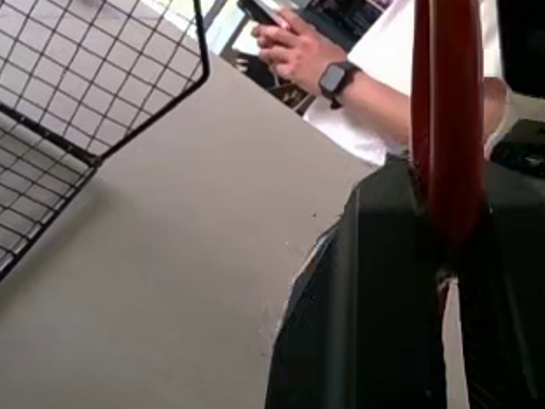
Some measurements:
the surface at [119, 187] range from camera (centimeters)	35.7
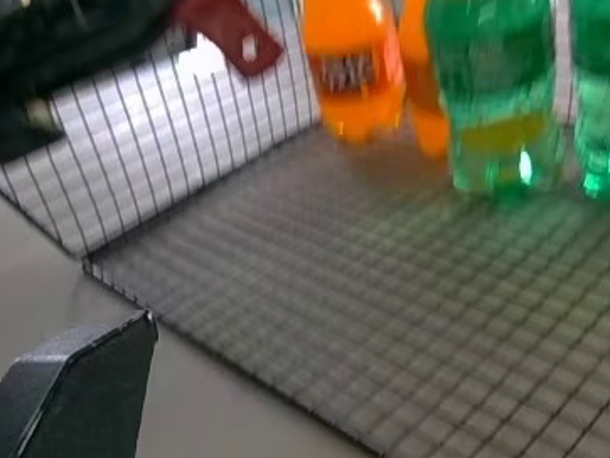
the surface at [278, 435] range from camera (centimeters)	25.9
